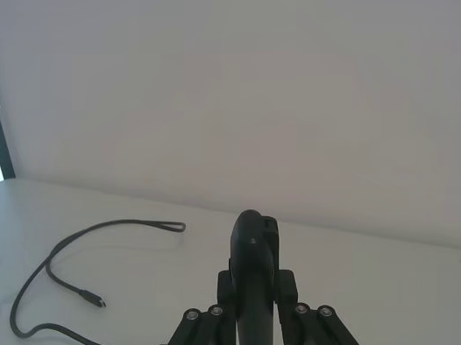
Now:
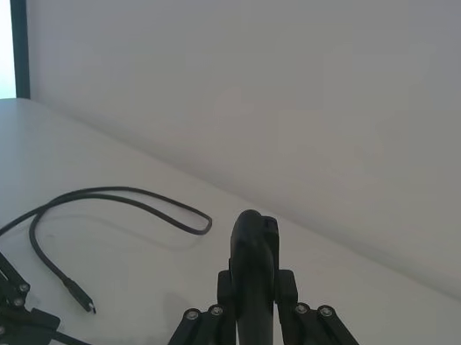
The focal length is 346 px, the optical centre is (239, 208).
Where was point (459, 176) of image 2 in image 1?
[353, 145]
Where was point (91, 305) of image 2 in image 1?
[101, 301]
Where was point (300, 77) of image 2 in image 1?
[219, 105]
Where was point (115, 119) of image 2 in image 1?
[90, 174]
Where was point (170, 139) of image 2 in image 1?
[138, 178]
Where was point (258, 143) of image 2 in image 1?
[205, 162]
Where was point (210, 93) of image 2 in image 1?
[158, 134]
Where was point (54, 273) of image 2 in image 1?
[70, 289]
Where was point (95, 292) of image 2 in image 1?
[102, 294]
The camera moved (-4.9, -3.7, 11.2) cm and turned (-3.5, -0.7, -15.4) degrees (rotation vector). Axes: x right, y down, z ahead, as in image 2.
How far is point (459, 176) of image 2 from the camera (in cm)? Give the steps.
Same point in image 1: (353, 145)
Lens distortion: small
Corrected for the turn = (353, 145) rotated by (3.5, 0.7, 15.4) degrees = (375, 157)
Parallax in x = 375 - 459 = -84 px
Pixels from centre = 375 - 239 = 136 px
Depth = (focal length · move right - pixels from centre · move ahead) / parallax = (346 · (-4.9) - 136 · 11.2) / (-84) = (-1695.4 - 1523.2) / (-84) = -3218.6 / (-84) = 38.3 cm
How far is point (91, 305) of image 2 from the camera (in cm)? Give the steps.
Same point in image 1: (101, 301)
Lens distortion: small
Corrected for the turn = (101, 301) rotated by (3.5, 0.7, 15.4) degrees = (91, 240)
Parallax in y = 240 - 305 = -65 px
Pixels from centre = 240 - 208 = 32 px
Depth = (focal length · move down - pixels from centre · move ahead) / parallax = (346 · (-3.7) - 32 · 11.2) / (-65) = (-1280.2 - 358.4) / (-65) = -1638.6 / (-65) = 25.2 cm
